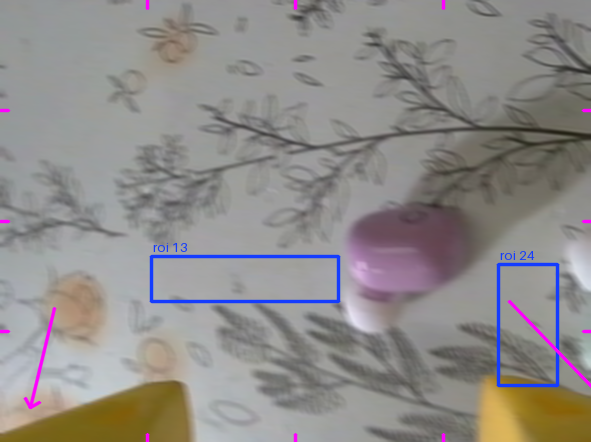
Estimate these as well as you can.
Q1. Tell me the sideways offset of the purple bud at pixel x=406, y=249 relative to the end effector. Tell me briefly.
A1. Approximately 13 mm to the right.

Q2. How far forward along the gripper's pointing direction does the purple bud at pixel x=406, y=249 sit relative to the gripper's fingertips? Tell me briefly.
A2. The purple bud at pixel x=406, y=249 is 26 mm ahead.

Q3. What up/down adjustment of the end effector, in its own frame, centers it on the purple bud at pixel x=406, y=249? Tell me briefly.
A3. A correction of 12 mm up.

